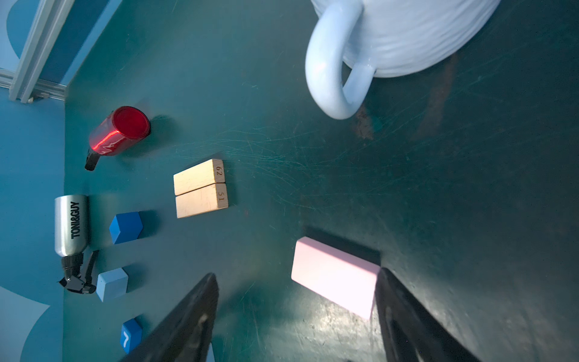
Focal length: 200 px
Operator: Which direction should the pale bare-wood rectangular block at [208, 199] be pushed, away from the camera or toward the camera, so it ends up the same distance from the lens as the light-blue block at [113, 281]?
1) away from the camera
2) toward the camera
Robot: 1)
Operator: In a depth image where larger numbers mean farther from the camera, which would have the larger value, the light-blue block at [113, 281] or the pale bare-wood rectangular block at [208, 199]?
1) the pale bare-wood rectangular block
2) the light-blue block
Robot: 2)
Operator: If this photo were rotated 90 degrees counterclockwise, would the light-blue block at [113, 281] end up nearer the top or bottom?
1) top
2) bottom
Robot: 2)
Operator: If you rotated this photo by 180 degrees, would the dark blue cube at [131, 331] be the lower of the two, compared with the pale bare-wood rectangular block at [208, 199]?
1) no
2) yes
Robot: 1)
